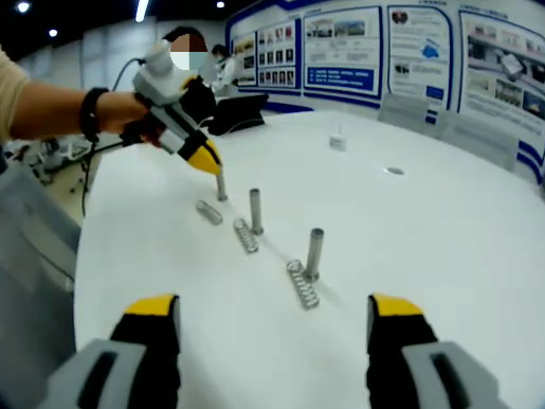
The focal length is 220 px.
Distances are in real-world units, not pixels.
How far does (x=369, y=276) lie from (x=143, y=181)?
1.413ft

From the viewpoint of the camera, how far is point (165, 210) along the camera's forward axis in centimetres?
31.4

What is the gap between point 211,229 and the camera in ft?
0.909

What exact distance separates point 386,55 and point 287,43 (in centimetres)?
157.0

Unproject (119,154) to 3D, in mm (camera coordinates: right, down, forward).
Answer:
(-501, -157, 587)

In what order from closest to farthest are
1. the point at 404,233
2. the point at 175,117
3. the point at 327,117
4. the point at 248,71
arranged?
the point at 404,233 < the point at 175,117 < the point at 327,117 < the point at 248,71

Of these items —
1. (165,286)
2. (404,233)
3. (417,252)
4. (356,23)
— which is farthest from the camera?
(356,23)

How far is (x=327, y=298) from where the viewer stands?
0.187m

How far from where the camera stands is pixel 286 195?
13.73 inches

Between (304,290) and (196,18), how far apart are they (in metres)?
5.031

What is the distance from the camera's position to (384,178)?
0.400 meters

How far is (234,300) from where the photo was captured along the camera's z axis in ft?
0.616

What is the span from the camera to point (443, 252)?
21.9 centimetres

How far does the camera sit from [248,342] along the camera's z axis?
0.497 feet

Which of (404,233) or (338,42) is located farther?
(338,42)

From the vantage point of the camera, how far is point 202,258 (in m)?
0.233

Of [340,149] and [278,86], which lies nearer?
[340,149]

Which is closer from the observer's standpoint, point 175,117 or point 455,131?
point 175,117

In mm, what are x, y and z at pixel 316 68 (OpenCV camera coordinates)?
(554, -1689, 2364)

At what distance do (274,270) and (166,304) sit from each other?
5.71 inches

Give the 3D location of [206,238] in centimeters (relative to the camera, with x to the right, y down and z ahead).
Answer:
(-8.0, 4.2, 26.1)

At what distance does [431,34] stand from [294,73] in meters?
1.938

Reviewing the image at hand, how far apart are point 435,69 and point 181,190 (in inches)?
84.24
